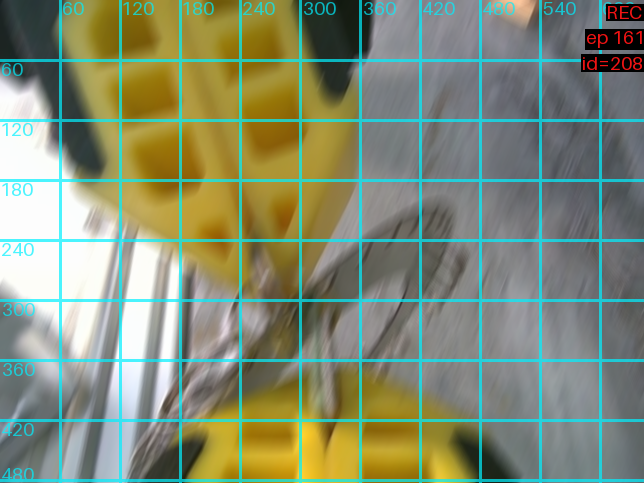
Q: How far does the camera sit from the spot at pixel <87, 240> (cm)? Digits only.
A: 29.5
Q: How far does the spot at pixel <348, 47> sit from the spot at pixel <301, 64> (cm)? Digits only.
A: 6.9
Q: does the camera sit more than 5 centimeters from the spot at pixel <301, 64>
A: Yes
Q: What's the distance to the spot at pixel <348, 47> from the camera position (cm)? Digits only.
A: 12.6
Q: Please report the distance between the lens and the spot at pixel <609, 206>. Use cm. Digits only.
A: 25.7
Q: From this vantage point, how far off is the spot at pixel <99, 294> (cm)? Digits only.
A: 26.8
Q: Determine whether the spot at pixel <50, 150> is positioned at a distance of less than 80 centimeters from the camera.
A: Yes
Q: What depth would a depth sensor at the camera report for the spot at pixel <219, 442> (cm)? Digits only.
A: 6.2
